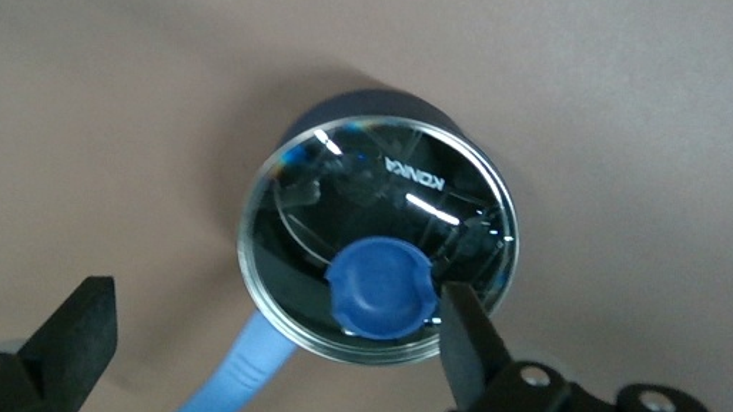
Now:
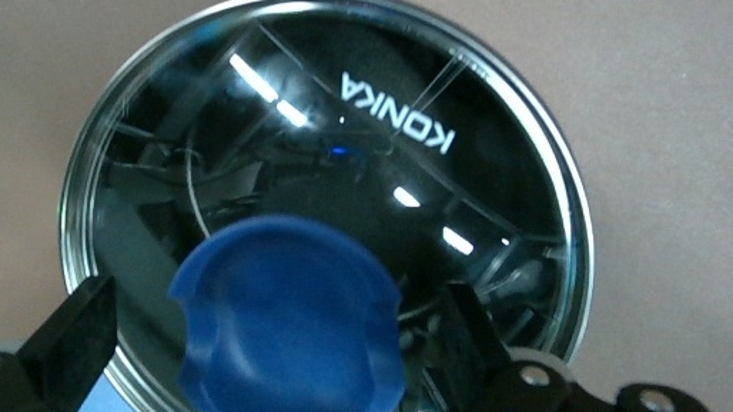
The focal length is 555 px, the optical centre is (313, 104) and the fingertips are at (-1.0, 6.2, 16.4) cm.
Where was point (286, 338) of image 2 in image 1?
[379, 291]
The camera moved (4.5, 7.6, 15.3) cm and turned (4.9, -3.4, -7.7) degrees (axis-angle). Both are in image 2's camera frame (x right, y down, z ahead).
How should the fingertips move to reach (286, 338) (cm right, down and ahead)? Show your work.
Match in image 1: (379, 291)
Lens distortion: small
With the camera's turn undone = (379, 291) rotated by (-4.9, 3.4, 7.7) degrees = (385, 357)
Parallax in x = 385 - 286 = 99 px
Pixels from centre = 385 - 313 = 72 px
Depth = (focal length × move right - pixels from centre × move ahead) / parallax = (555 × 4.5 - 72 × 15.3) / 99 = (2497.5 - 1101.6) / 99 = 1395.9 / 99 = 14.1 cm
Right of the camera = (x - centre x) × depth / focal length = (286 - 313) × 14.1 / 555 = -0.7 cm
Down from the camera = (y - centre y) × depth / focal length = (338 - 104) × 14.1 / 555 = 5.9 cm
Offset = (right, down, depth) - fingertips = (-0.7, 5.9, 14.1) - (-1.0, 6.2, 16.4) = (0.3, -0.3, -2.3) cm
Between the fingers? yes
